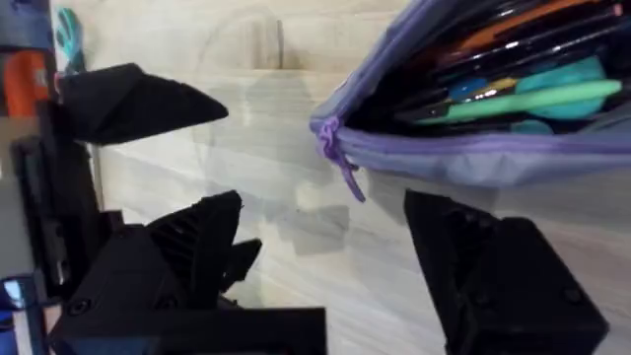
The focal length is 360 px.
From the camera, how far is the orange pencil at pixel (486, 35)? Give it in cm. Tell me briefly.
The depth is 21.5 cm.

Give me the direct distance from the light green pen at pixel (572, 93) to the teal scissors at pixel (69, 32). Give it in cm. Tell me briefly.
About 72.9 cm apart.

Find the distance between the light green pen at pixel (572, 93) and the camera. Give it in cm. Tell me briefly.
I'd estimate 19.0 cm.

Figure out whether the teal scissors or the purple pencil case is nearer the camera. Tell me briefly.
Looks like the purple pencil case.

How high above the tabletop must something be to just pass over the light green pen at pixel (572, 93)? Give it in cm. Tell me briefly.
Its top is 3.8 cm up.

